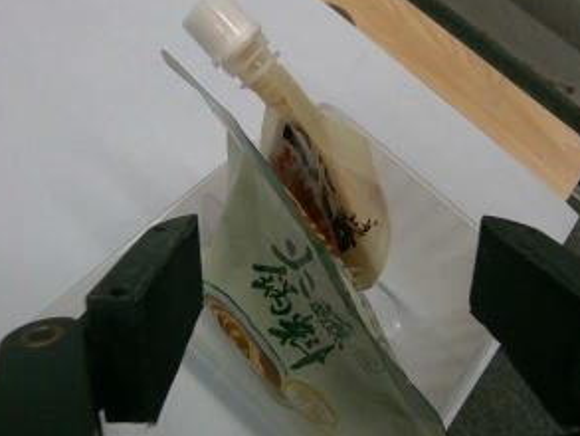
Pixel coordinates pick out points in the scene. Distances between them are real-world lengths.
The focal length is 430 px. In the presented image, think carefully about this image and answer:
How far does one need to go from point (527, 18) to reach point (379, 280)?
56.53 inches

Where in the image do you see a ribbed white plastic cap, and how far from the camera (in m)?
[214, 22], 0.124 m

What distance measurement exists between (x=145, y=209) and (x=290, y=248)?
14.5 centimetres

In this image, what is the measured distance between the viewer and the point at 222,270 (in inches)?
7.17

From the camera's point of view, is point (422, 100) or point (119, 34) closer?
point (119, 34)

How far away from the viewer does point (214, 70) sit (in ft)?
1.014

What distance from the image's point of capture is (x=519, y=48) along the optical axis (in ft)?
4.168

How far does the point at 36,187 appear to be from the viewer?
0.843 feet

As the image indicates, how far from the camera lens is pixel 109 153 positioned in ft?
0.894

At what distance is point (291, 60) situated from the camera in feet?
1.063

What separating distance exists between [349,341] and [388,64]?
26.1 cm

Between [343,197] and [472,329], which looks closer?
[343,197]

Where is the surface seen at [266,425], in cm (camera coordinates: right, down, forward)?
(-1.2, 10.9, 22.7)

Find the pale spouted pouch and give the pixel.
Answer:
(317, 306)

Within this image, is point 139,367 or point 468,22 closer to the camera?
point 139,367

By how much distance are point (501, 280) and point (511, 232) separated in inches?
0.40

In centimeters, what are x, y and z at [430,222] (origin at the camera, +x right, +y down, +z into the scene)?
(7.6, 0.3, 23.0)

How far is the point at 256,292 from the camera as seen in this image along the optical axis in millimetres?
176

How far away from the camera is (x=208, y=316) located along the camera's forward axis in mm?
244
